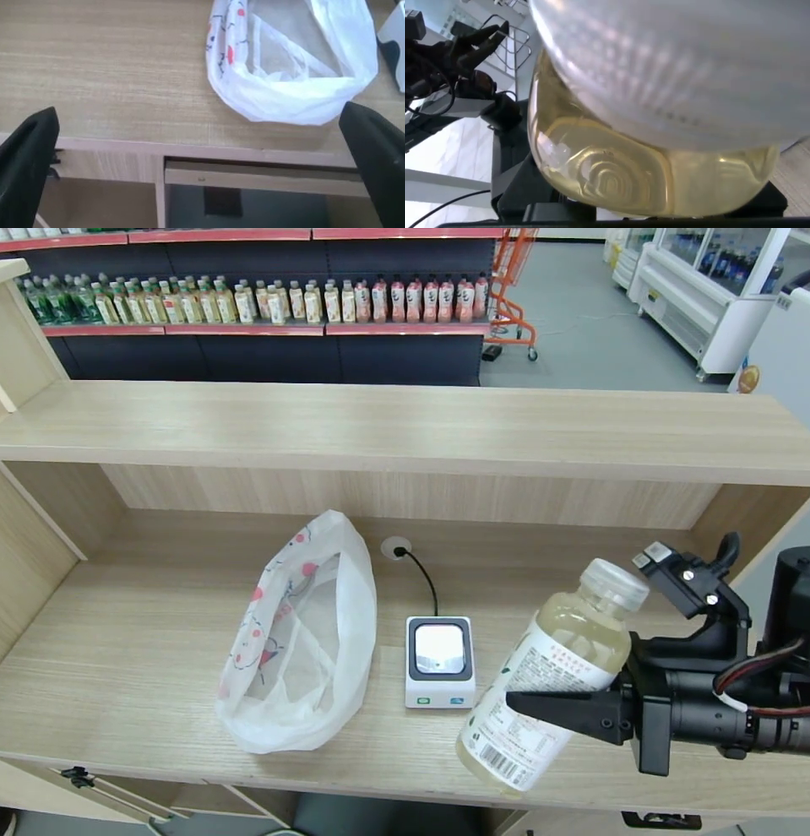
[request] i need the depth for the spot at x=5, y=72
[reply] 18.0 in
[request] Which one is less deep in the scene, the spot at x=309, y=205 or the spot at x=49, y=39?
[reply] The spot at x=49, y=39
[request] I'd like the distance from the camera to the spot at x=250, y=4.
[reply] 22.4 in
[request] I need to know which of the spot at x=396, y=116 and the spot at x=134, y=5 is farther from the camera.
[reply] The spot at x=134, y=5
